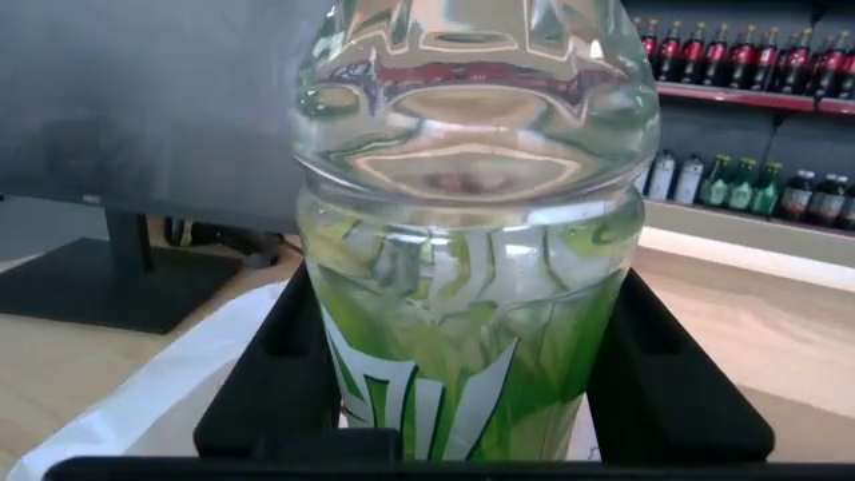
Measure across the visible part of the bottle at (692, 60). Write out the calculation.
True size ≈ 15.6 cm
Edges: (691, 83), (694, 31)
Size in pixels = √((694 - 691)² + (83 - 31)²) = 52 px
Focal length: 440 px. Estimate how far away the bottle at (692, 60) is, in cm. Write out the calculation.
Distance from the camera = focal length × true size / size in pixels = 440 × 15.6 / 52 = 132.0 cm
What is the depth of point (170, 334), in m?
0.440
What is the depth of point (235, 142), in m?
0.451
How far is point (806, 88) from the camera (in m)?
1.299
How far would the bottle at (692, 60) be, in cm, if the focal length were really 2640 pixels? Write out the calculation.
Distance from the camera = focal length × true size / size in pixels = 2640 × 15.6 / 52 = 792.0 cm
